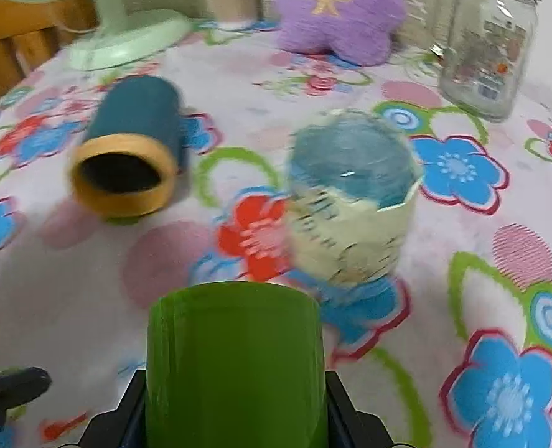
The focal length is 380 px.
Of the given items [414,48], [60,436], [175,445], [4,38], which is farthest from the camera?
[4,38]

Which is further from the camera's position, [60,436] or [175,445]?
[60,436]

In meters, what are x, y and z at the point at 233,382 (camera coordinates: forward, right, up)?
(0.081, -0.009, -0.036)

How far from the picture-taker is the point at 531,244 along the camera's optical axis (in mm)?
215

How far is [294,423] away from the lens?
0.265 ft

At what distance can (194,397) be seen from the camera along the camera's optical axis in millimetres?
80

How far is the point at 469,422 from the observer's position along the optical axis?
0.480 ft

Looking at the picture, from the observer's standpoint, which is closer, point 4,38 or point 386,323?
point 386,323

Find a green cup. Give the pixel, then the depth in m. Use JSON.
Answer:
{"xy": [235, 379], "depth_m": 0.082}

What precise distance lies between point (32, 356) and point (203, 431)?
0.153 meters

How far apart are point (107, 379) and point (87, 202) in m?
0.117

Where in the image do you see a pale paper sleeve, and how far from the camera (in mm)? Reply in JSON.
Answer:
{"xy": [350, 198], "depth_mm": 150}

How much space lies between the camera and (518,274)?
20.0 centimetres

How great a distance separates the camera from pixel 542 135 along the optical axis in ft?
0.998

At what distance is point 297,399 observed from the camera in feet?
0.276

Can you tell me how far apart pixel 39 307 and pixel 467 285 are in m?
0.249

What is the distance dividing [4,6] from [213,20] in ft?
1.478

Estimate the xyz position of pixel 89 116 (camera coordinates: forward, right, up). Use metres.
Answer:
(0.329, -0.175, 0.110)

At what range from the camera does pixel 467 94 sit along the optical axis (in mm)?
307
